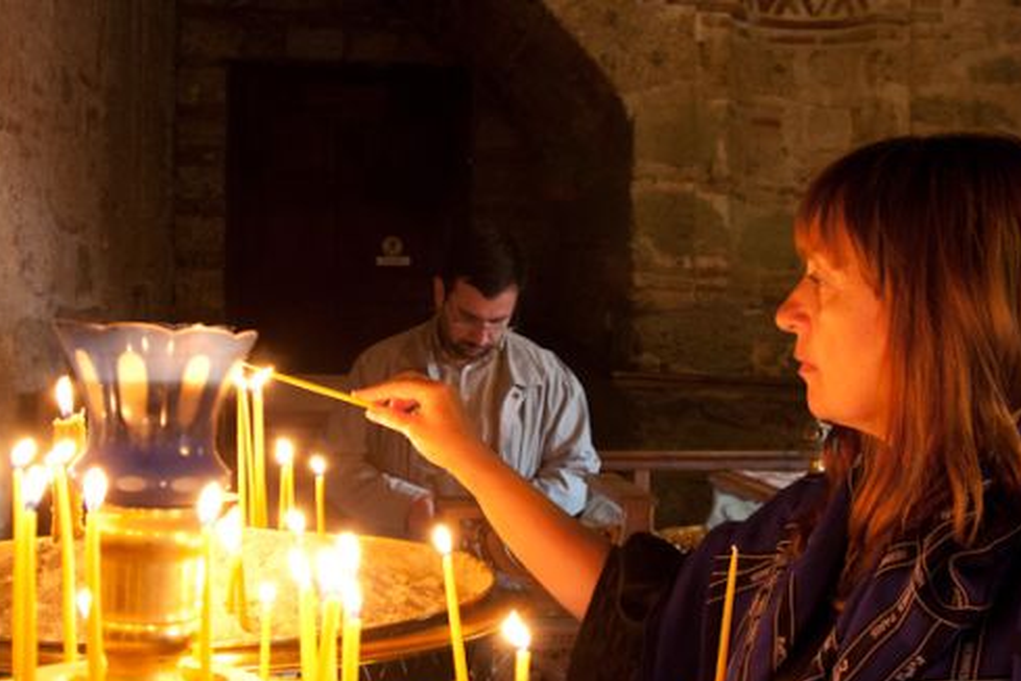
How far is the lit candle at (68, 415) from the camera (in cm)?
164.8
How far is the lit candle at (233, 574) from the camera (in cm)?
172.7
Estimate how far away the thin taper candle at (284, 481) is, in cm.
172.1
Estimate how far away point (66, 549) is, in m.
1.102
